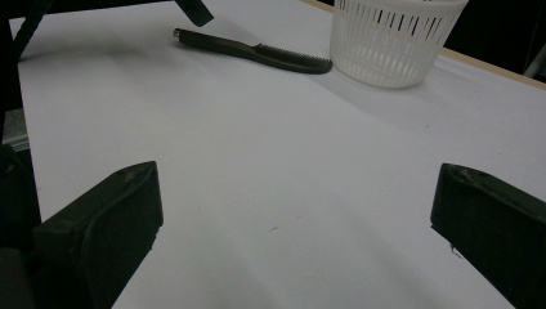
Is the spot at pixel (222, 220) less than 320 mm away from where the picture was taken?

yes

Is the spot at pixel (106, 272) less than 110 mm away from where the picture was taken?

yes

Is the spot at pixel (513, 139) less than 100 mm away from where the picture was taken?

no

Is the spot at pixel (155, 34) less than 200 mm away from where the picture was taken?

no

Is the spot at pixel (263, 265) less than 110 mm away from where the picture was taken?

no

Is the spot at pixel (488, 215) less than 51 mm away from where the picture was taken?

no

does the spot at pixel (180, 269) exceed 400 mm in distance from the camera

no

